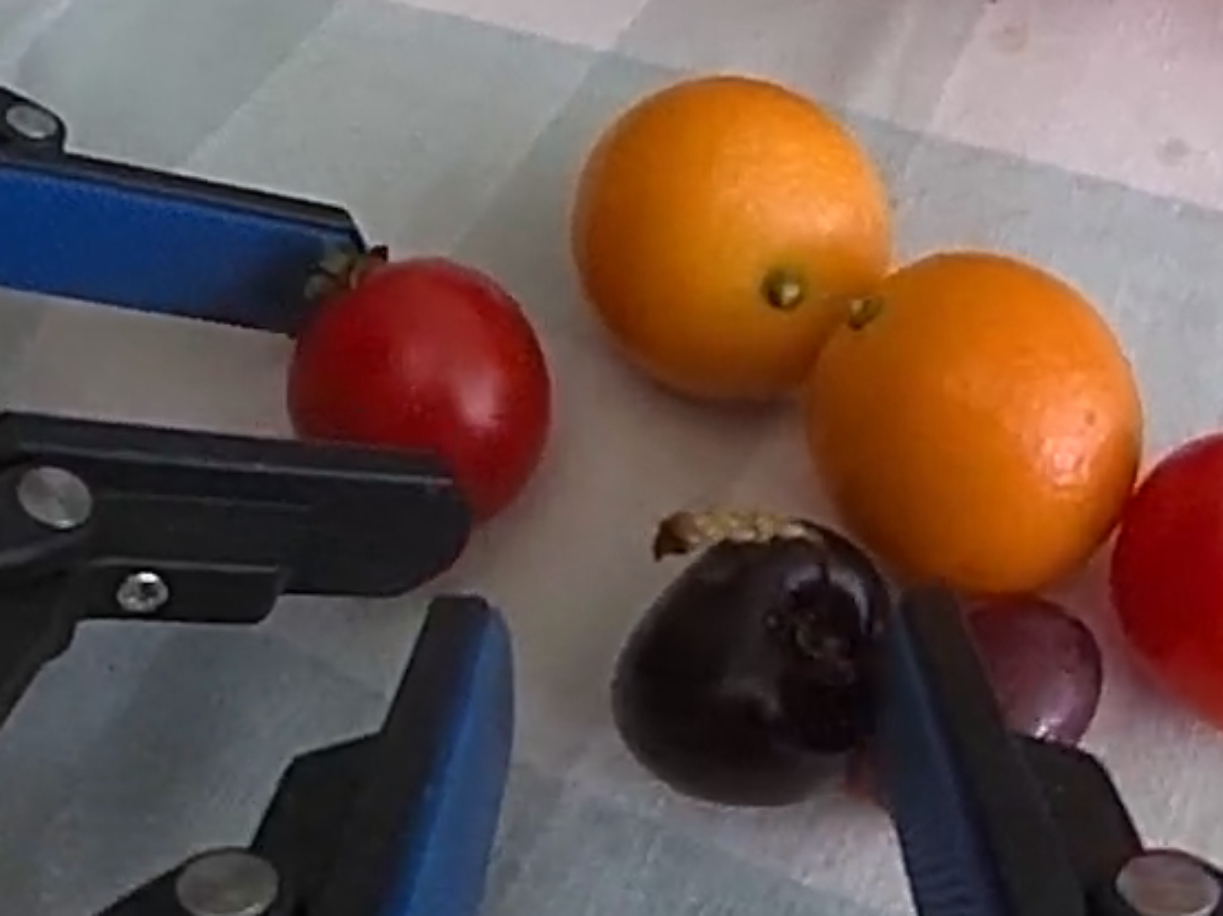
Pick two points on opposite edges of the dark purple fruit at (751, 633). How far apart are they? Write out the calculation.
Physical size ≈ 2.8 cm
Endpoints: (728, 805), (767, 521)
Size in pixels = √((767 - 728)² + (805 - 521)²) = 287 px
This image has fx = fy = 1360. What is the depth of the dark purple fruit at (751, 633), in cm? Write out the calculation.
Depth = focal length × physical size / size in pixels = 1360 × 2.8 / 287 = 13.3 cm
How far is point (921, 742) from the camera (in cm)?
9.9
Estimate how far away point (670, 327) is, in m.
0.153
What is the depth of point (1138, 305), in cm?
17.4
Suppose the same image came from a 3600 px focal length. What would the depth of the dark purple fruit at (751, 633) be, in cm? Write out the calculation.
Depth = focal length × physical size / size in pixels = 3600 × 2.8 / 287 = 35.1 cm
